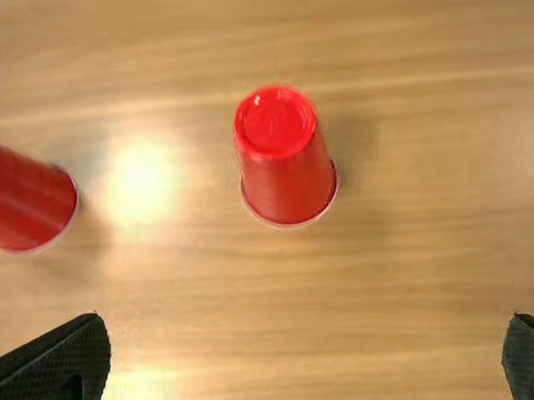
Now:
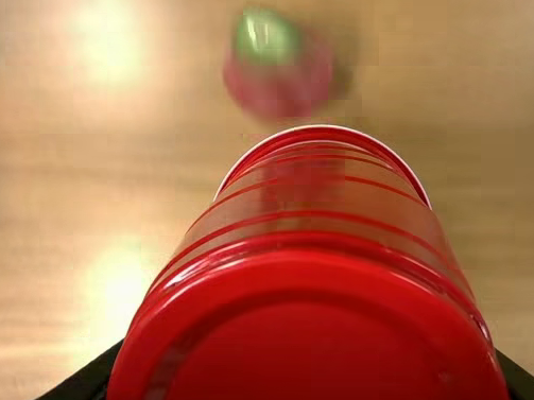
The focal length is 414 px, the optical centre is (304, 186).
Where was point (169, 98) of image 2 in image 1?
[222, 198]
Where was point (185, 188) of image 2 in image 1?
[230, 257]
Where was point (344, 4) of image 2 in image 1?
[336, 139]
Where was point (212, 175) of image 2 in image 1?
[249, 248]
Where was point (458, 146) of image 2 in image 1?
[416, 225]
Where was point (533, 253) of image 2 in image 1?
[478, 298]
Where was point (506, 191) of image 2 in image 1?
[454, 254]
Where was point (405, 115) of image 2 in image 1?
[379, 205]
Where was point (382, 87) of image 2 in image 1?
[363, 188]
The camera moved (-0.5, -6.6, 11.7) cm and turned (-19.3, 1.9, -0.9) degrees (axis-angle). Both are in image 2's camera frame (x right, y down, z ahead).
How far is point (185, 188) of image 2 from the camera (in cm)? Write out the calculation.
Match in image 1: (230, 257)
Lens distortion: small
Corrected for the turn = (230, 257) rotated by (19.3, -1.9, 0.9) degrees = (216, 115)
Shift in y = 115 - 188 = -73 px
Pixels from centre = 115 - 186 = -71 px
Depth = (focal length * move down - pixels from centre * move ahead) / shift = (414 * (-6.6) - (-71) * 11.7) / (-73) = (-2732.4 - (-830.7)) / (-73) = -1901.7 / (-73) = 26.1 cm
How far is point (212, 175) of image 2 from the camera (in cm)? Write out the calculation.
Match in image 1: (249, 248)
Lens distortion: small
Corrected for the turn = (249, 248) rotated by (19.3, -1.9, 0.9) degrees = (235, 106)
Shift in y = 106 - 175 = -69 px
Pixels from centre = 106 - 186 = -80 px
Depth = (focal length * move down - pixels from centre * move ahead) / shift = (414 * (-6.6) - (-80) * 11.7) / (-69) = (-2732.4 - (-936)) / (-69) = -1796.4 / (-69) = 26.0 cm
